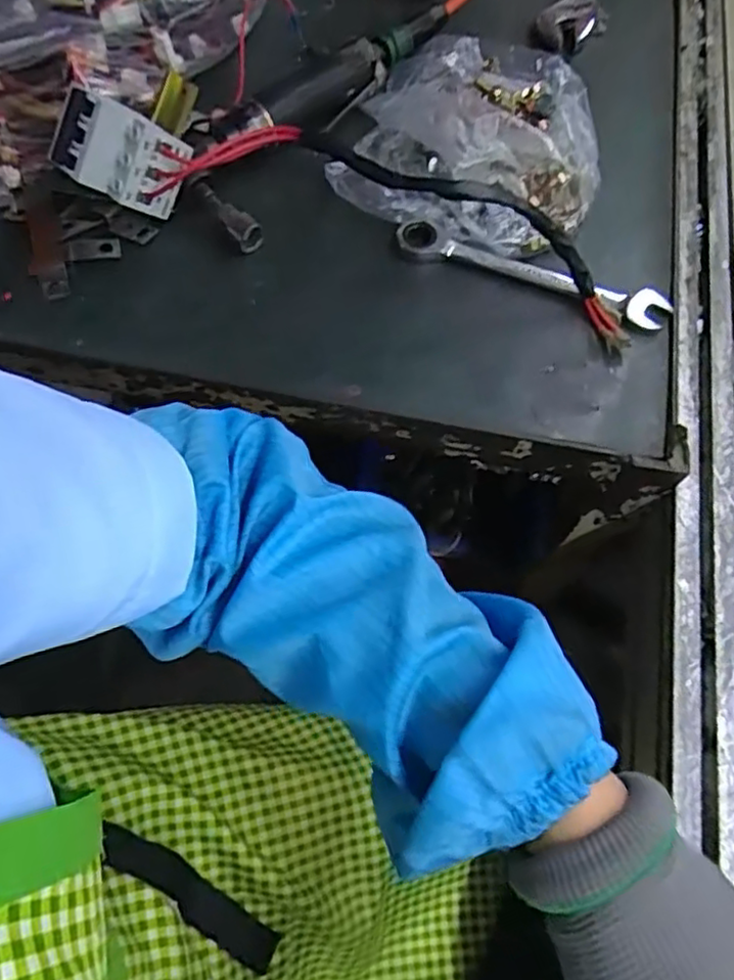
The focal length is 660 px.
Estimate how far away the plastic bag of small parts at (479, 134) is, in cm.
50.9
